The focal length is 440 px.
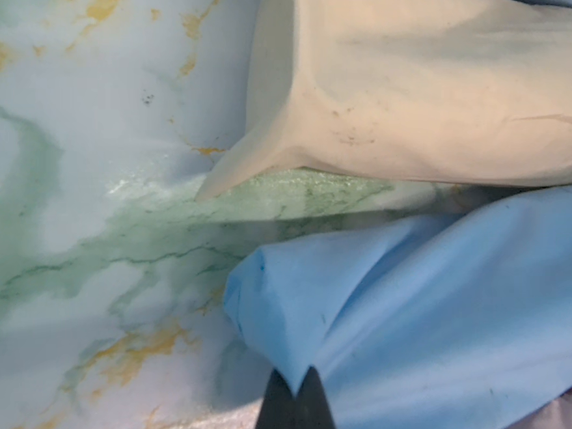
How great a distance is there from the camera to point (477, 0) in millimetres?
133

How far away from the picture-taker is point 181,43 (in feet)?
0.402

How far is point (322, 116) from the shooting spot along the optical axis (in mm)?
98

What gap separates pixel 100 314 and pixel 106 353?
0.010 m

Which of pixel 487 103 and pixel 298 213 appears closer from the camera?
pixel 487 103

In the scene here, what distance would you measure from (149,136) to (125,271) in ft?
0.117

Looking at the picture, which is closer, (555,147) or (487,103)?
(487,103)

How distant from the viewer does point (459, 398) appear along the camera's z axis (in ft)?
0.412

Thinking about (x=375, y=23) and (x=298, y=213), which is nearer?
(x=375, y=23)

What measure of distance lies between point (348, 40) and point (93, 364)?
0.104 m

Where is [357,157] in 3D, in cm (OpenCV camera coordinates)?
(1.9, -1.4, 11.1)

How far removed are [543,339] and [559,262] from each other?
0.027 metres

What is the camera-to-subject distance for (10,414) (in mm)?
115

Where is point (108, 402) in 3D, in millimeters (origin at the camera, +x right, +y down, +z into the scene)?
(-48, 46, 126)

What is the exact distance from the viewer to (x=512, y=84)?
12.4 centimetres

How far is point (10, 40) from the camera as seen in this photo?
0.341 ft

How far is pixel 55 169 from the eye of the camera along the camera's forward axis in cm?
11.2

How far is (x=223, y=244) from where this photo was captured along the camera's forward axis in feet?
0.445

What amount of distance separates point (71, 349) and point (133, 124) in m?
0.058

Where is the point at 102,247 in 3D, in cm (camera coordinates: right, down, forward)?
(-4.9, 0.8, 12.0)
